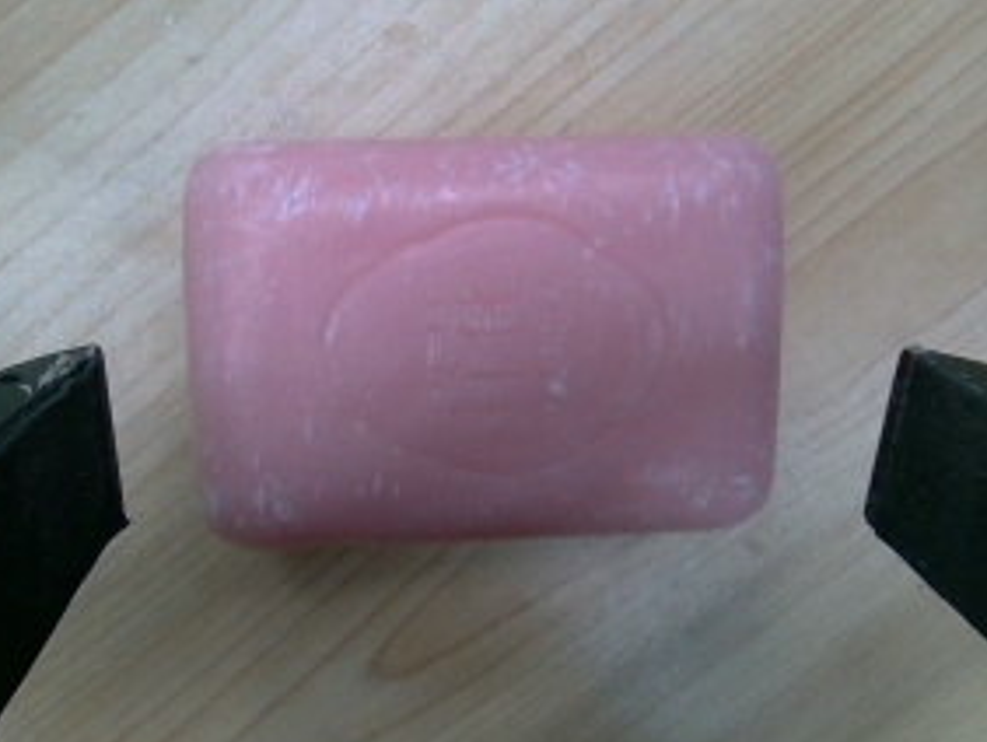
The longest side of the pink soap bar is approximately 7.4 centimetres.
A grasp on the pink soap bar requires a jaw opening of about 5.0 centimetres.
